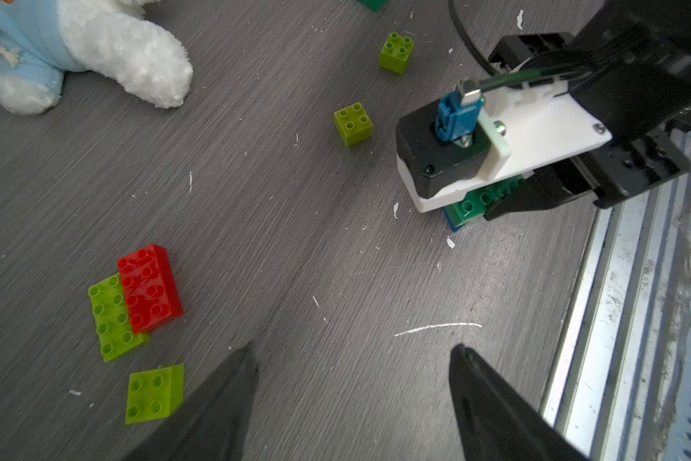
**Which one is more distant from the lens: the small lime brick at (353,124) or the red brick at (150,288)? Reply in plain English.**
Farther: the small lime brick

**Looking at the small lime brick at (353,124), how wide is it? Reply in plain English.**
35mm wide.

**Depth to the long lime brick at (108,326), please. Reply in plain English.**
Estimated at 225mm.

